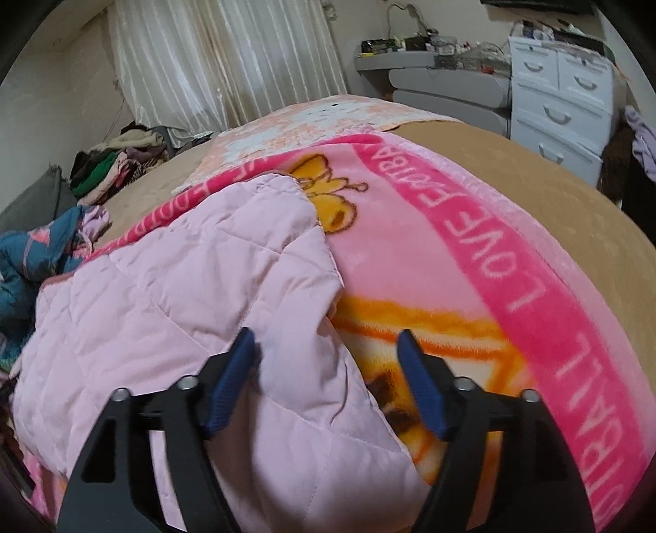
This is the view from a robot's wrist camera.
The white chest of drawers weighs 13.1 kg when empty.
Depth-wise, how much farther is the surface at (461,158) than the surface at (222,260)?

187 mm

From the surface at (356,210), how far is the blanket at (471,262)?

142 mm

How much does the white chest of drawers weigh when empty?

13.1 kg

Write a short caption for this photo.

A gripper reaches toward a pale pink quilted item lying on a bright, patterned blanket on a bed.

Compute the depth difference, the surface at (356,210) minus the blanket at (471,262).

90 mm

Find the distance between the surface at (197,133) and the surface at (409,465).

2750 mm

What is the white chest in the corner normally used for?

Storing clothes and other belongings

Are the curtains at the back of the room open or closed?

Closed

